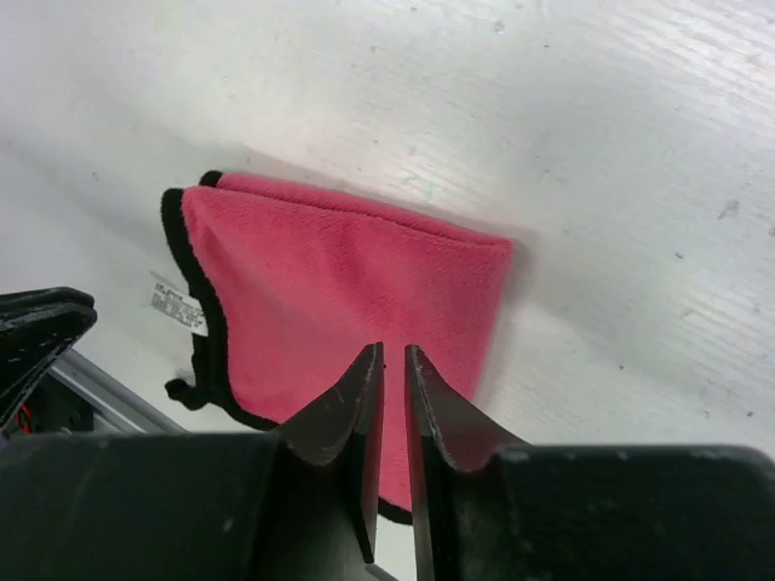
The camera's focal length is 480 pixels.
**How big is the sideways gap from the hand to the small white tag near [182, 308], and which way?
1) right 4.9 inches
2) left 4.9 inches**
2)

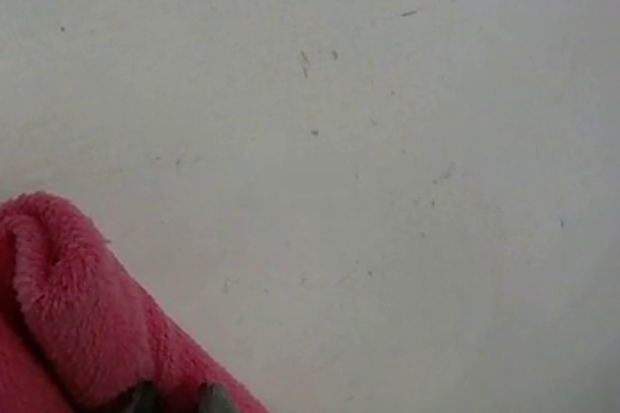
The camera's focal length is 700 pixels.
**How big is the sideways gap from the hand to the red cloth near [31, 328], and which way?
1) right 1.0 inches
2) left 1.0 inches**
2)

